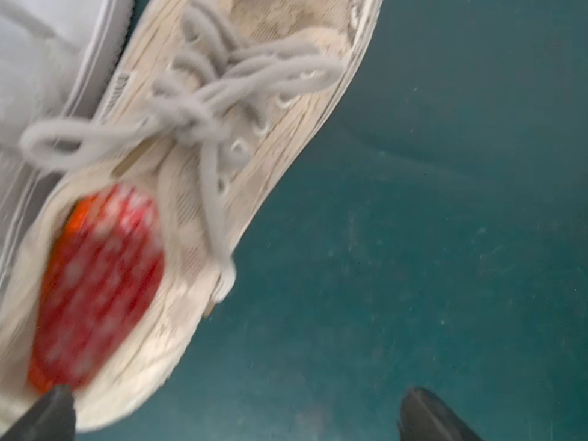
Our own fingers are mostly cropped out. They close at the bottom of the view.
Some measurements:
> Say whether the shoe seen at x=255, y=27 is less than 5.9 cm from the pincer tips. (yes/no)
No
